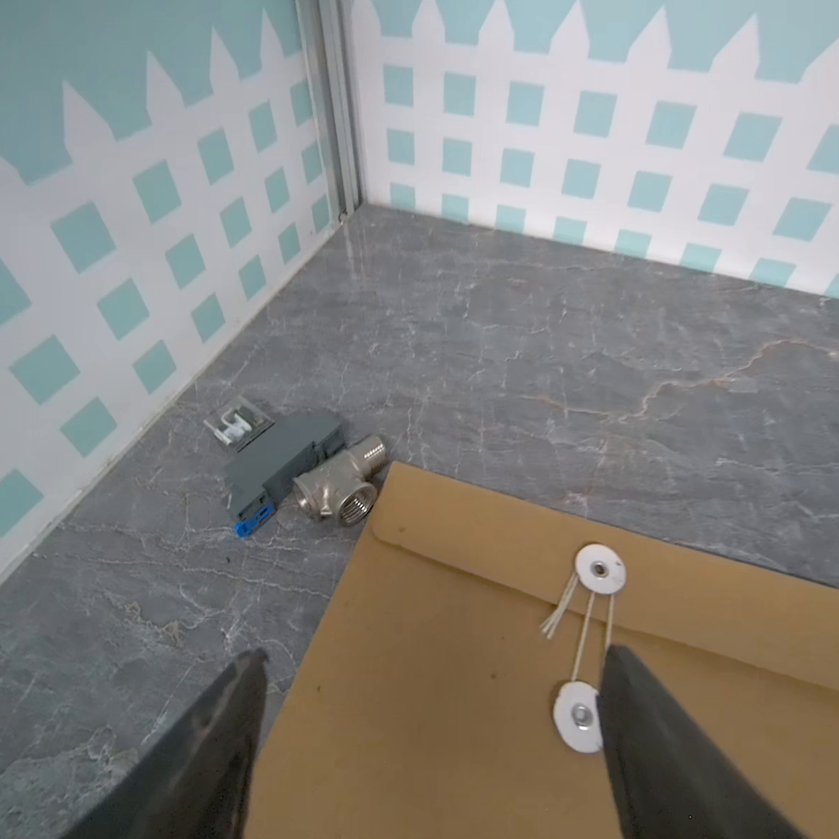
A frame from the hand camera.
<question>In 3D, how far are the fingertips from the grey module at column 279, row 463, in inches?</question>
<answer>7.1 in</answer>
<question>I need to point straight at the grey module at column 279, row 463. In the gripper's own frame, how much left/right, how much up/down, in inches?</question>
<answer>3.2 in to the left; 2.0 in down</answer>
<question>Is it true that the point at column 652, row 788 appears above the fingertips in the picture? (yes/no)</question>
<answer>no</answer>
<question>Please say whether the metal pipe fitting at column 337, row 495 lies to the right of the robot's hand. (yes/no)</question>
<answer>no</answer>
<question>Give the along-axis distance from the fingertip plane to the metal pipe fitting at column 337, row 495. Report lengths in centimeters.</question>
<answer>13.5 cm</answer>
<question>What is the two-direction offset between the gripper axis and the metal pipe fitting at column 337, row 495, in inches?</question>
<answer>1.9 in to the left; 2.2 in down</answer>
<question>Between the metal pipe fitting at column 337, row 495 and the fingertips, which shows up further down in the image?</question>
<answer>the fingertips</answer>
